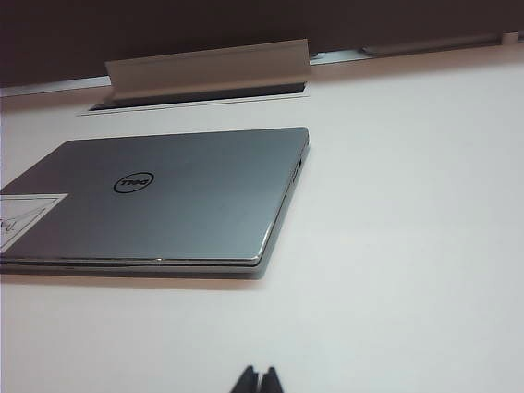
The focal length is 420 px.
In a horizontally flipped copy of this photo, is the white sticker at pixel column 21, row 212 to the left or right of the round logo at pixel column 136, row 180? Answer: Right
If you push the round logo at pixel column 136, row 180 sideways from its right side, as seen from the camera, does it move away from the gripper or toward the gripper? Answer: Away from the gripper
Would turning the camera to the right make the white sticker at pixel column 21, row 212 drift toward the edge of the frame? Answer: Yes
